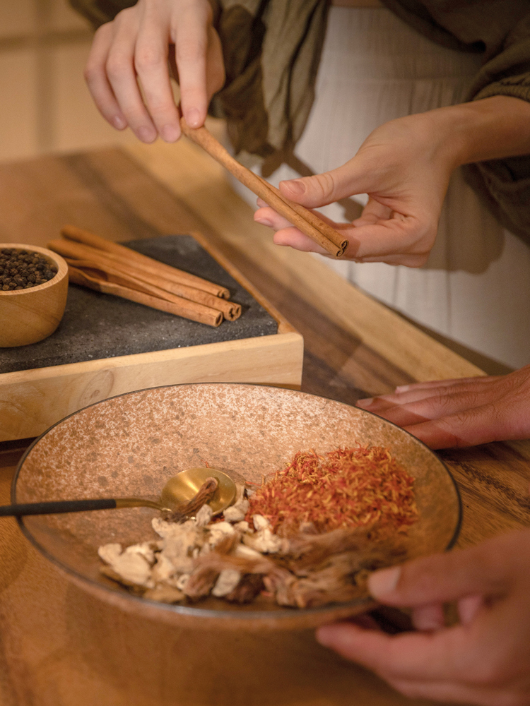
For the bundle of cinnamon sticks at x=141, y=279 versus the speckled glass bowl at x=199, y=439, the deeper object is the bundle of cinnamon sticks.
